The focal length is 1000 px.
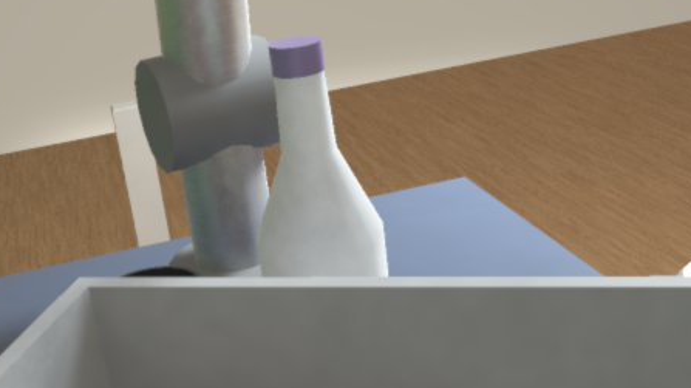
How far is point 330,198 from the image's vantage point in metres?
0.564

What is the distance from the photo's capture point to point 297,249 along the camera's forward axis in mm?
563

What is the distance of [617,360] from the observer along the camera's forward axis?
43.0cm

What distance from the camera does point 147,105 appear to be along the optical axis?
2.934 feet

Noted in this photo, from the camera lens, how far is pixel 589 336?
0.429 meters

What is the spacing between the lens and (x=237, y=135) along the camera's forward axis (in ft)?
2.874

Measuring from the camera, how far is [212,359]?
0.474 metres
